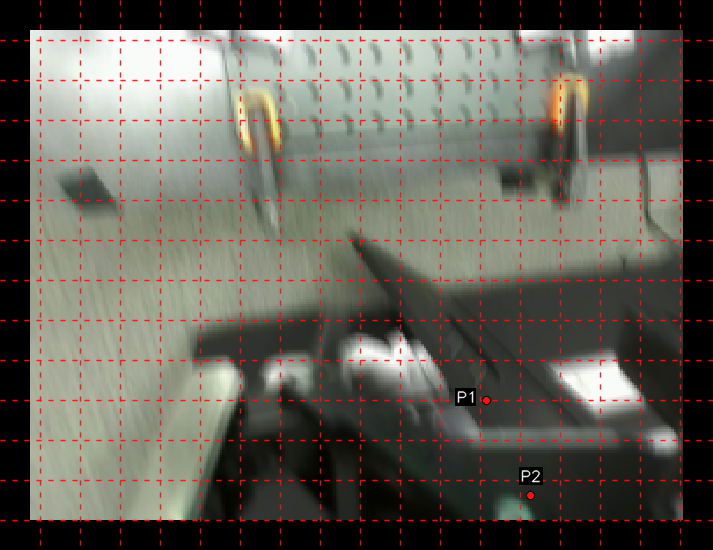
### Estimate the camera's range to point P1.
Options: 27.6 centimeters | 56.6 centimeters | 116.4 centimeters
56.6 centimeters

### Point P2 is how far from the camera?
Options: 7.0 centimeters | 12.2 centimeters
7.0 centimeters

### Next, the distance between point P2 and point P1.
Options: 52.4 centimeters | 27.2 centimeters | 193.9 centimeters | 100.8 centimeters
52.4 centimeters

